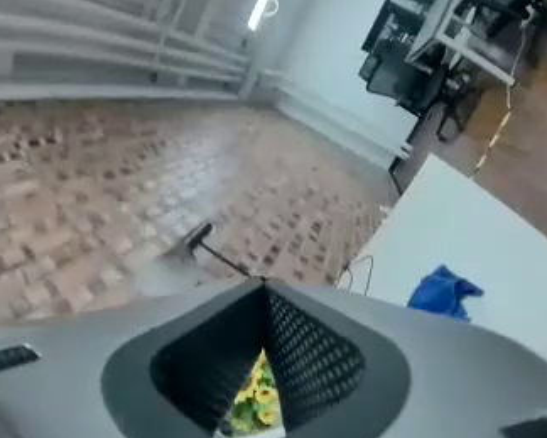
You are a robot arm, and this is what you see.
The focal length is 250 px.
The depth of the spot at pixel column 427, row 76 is 220.2 cm.
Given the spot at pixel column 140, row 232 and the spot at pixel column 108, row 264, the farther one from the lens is the spot at pixel column 140, row 232.
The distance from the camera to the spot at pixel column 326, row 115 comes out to 343.1 cm.
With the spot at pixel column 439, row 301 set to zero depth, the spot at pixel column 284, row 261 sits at 73.8 cm.
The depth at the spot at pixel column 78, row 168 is 79.7 cm.
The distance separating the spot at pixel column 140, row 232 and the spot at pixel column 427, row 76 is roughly 294.7 cm.
